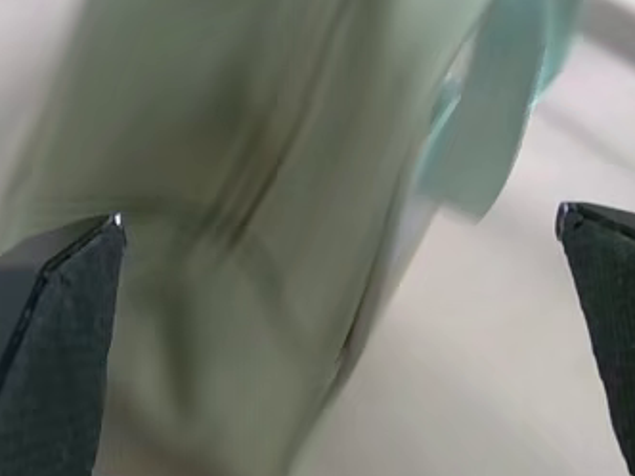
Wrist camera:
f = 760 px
**Question:** For this photo, is the spot at pixel 39,385 or the spot at pixel 228,178 closer to the camera?
A: the spot at pixel 39,385 B: the spot at pixel 228,178
**Answer:** A

**Question:** For this photo, is the spot at pixel 77,465 or the spot at pixel 316,102 closer to the camera?
A: the spot at pixel 316,102 B: the spot at pixel 77,465
**Answer:** B

**Question:** For this photo, is the spot at pixel 609,280 or the spot at pixel 217,148 closer to the camera?
A: the spot at pixel 217,148 B: the spot at pixel 609,280
**Answer:** B

**Question:** Tell me the distance from the viewpoint to the spot at pixel 423,2.
A: 23.4 cm B: 43.3 cm C: 12.7 cm D: 6.9 cm
**Answer:** C

